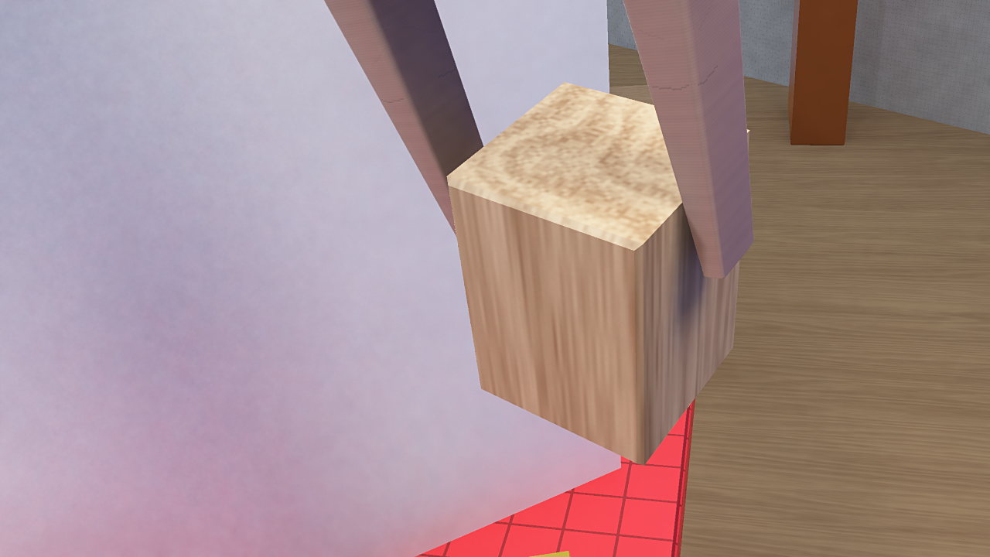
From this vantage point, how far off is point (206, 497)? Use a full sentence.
From where the picture was taken, point (206, 497) is about 36.7cm away.

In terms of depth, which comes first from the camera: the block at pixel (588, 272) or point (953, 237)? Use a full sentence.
Looking at the block at pixel (588, 272) and point (953, 237), the camera sits closer to the block at pixel (588, 272).

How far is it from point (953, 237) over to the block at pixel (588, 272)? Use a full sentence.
Point (953, 237) and the block at pixel (588, 272) sit about 231.3cm from each other.

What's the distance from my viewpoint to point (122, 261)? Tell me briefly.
The scene depth at point (122, 261) is 31.6cm.

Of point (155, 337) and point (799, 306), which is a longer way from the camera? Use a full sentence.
Depth comparison of point (155, 337) and point (799, 306): the farther is point (799, 306).

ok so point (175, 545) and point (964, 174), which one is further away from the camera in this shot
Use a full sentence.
Comparing point (964, 174) and point (175, 545), the more distant object is point (964, 174).

